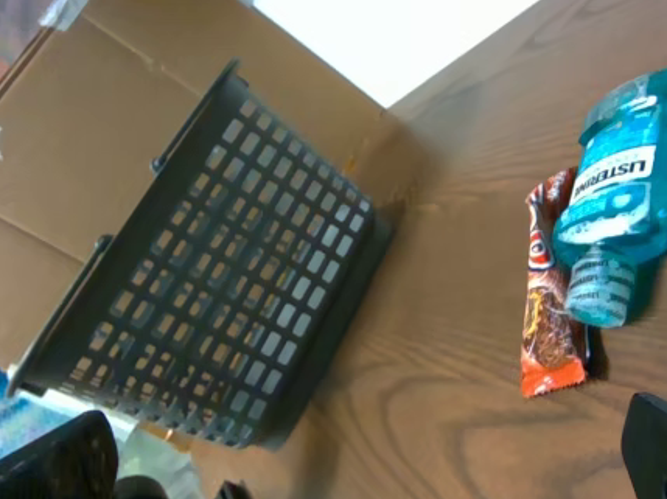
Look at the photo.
Q1. Which way, left or right, would I slide the gripper in a photo edit to move it away from the teal mouthwash bottle at (625, 168)?
A1. Left

Q2. Hit the chocolate bar at (548, 314) from its left side, as seen in the image: would it move toward the picture's middle?
A2. No

Q3. A graduated filter darkens the photo progressively toward its bottom edge. Which of the chocolate bar at (548, 314) or the teal mouthwash bottle at (625, 168) gets darkened more?
A3. The chocolate bar

Q4. Sweeping right in the camera image, does the gripper travel toward or away from the chocolate bar at (548, 314)?
A4. Toward

